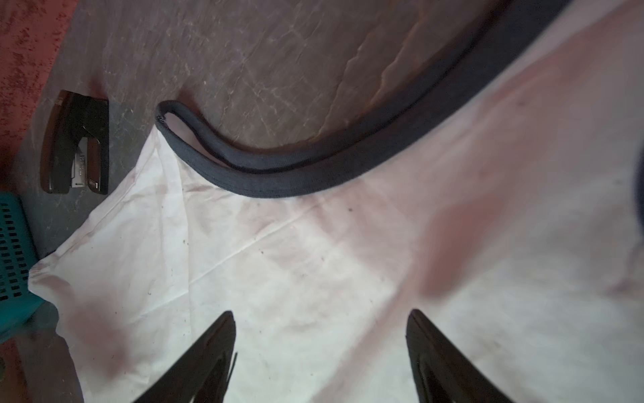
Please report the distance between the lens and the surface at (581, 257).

0.097 m

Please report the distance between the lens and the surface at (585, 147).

0.093 m

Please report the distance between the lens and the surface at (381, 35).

0.124 m

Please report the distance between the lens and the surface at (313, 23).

0.140 m

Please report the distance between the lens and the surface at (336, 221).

0.144 m

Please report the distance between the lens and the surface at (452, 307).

0.121 m

